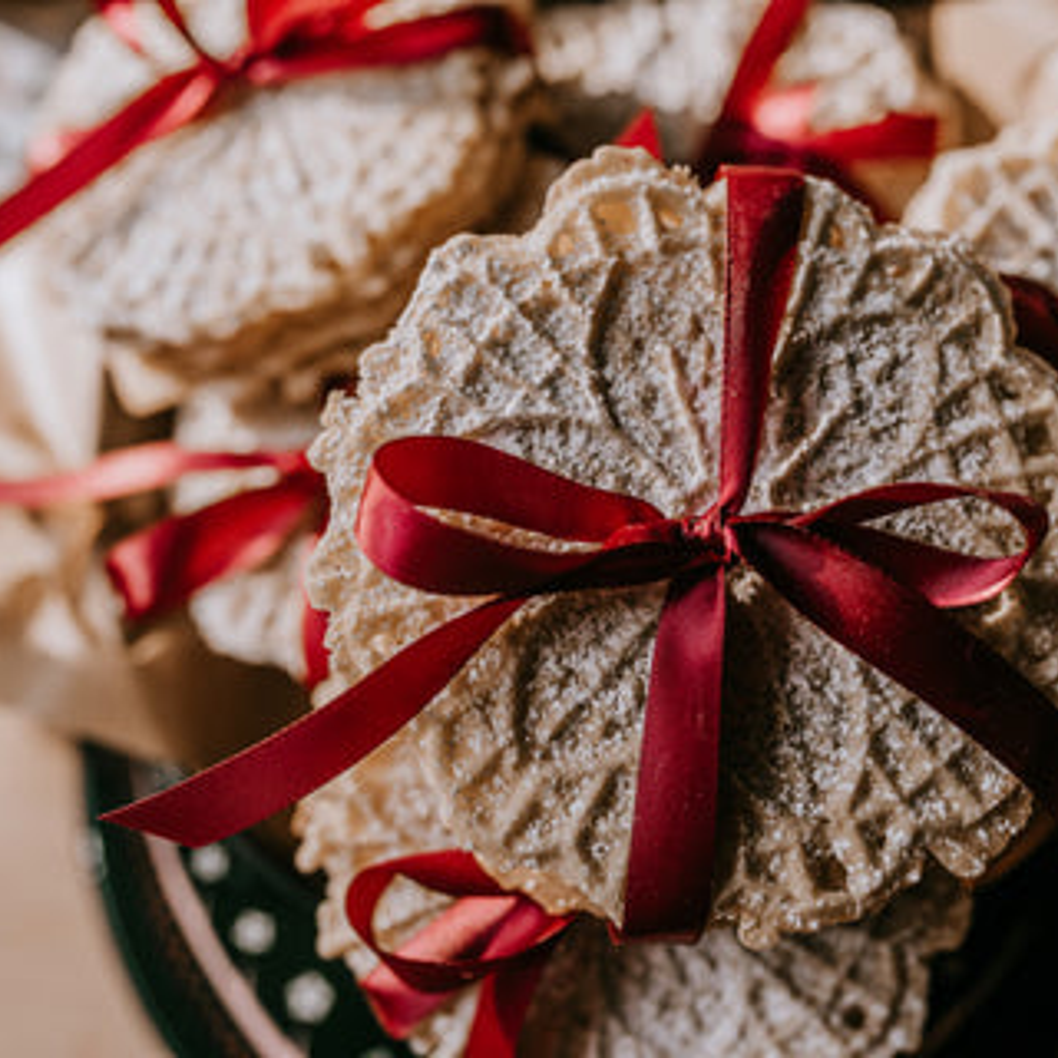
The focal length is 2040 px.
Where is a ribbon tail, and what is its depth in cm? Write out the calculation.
Location: (315, 738)
Endpoints: (157, 834), (520, 606)
Size in pixels = sqrt((520 - 157)**2 + (834 - 606)**2) = 429 px
Physical size ~ 6.1 cm
Distance = focal length * physical size / size in pixels = 2040 * 6.1 / 429 = 29.0 cm
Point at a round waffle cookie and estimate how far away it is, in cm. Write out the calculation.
Location: (649, 428)
Endpoints: (557, 183), (881, 904)
Size in pixels = sqrt((881 - 557)**2 + (904 - 183)**2) = 790 px
Physical size ~ 11.4 cm
Distance = focal length * physical size / size in pixels = 2040 * 11.4 / 790 = 29.4 cm
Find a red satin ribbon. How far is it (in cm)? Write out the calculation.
Location: (692, 616)
Endpoints: (117, 814), (1039, 537)
Size in pixels = sqrt((1039 - 117)**2 + (814 - 537)**2) = 963 px
Physical size ~ 13.4 cm
Distance = focal length * physical size / size in pixels = 2040 * 13.4 / 963 = 28.4 cm
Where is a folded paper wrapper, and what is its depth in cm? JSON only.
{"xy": [21, 557], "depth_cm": 43.1}
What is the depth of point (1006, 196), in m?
0.340
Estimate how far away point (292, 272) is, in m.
0.357
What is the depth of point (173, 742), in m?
0.406
